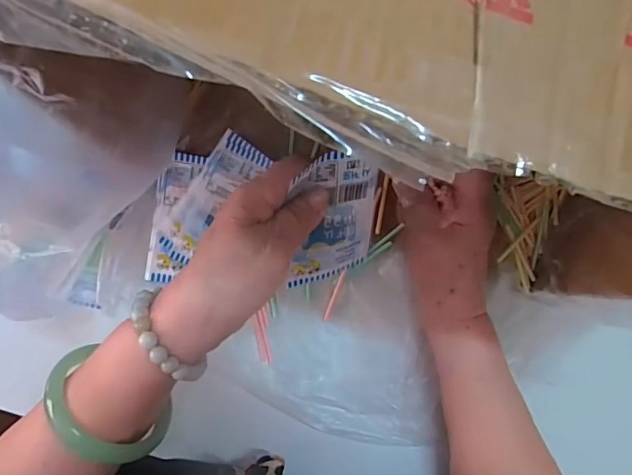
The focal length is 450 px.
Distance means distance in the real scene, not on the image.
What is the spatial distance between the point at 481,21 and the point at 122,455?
287 mm

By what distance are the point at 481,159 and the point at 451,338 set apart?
237mm

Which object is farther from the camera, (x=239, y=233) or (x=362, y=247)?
(x=362, y=247)

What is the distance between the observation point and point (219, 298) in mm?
243

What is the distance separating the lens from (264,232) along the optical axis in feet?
0.838

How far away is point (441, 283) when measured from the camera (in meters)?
0.326

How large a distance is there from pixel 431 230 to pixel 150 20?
256 mm

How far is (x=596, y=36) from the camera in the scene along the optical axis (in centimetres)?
14.0

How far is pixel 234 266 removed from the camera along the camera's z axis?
0.799 feet

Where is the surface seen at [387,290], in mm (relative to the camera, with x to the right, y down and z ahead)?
(60, 44, 376)

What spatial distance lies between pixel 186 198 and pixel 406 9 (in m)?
0.265

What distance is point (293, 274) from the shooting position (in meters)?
0.318

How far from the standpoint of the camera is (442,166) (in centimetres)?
11.7

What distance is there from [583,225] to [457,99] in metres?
0.297

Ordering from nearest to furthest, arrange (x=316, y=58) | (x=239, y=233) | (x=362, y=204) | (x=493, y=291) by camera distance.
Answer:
(x=316, y=58) < (x=239, y=233) < (x=362, y=204) < (x=493, y=291)

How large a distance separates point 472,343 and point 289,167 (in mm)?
187

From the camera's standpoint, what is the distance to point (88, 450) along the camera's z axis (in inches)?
10.05

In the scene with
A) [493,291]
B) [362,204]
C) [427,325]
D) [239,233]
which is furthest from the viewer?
[493,291]

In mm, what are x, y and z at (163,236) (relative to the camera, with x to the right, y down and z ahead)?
(-121, -1, 358)

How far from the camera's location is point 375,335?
1.233ft

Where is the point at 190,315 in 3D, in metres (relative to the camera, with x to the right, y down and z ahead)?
(-0.067, 0.042, 0.242)

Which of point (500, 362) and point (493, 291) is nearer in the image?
point (500, 362)

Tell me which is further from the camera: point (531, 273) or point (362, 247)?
point (531, 273)
